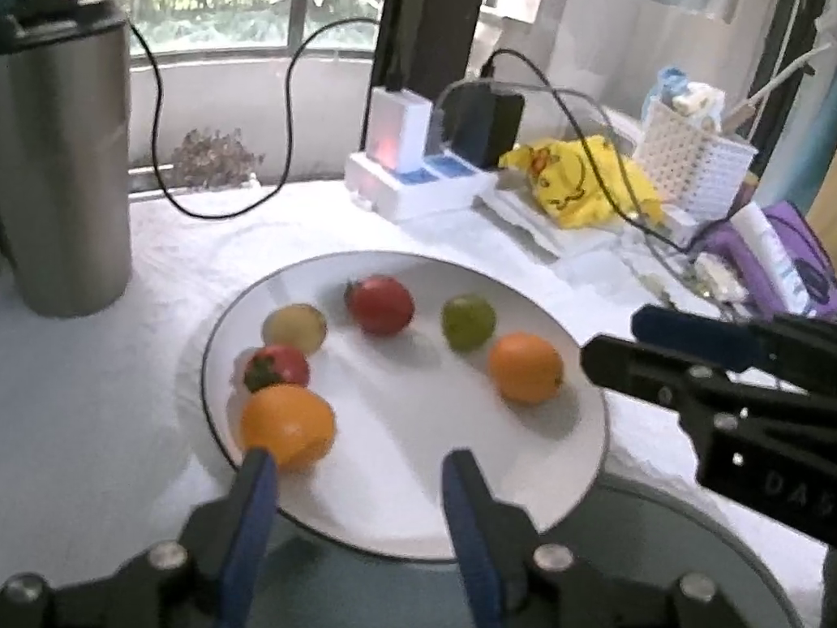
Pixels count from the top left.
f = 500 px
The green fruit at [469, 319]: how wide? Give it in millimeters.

29 mm

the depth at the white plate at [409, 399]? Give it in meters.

0.228 m

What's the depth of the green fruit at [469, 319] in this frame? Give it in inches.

9.6 in

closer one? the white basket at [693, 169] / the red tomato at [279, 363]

the red tomato

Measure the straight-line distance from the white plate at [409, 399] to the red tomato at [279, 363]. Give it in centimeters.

6.6 cm

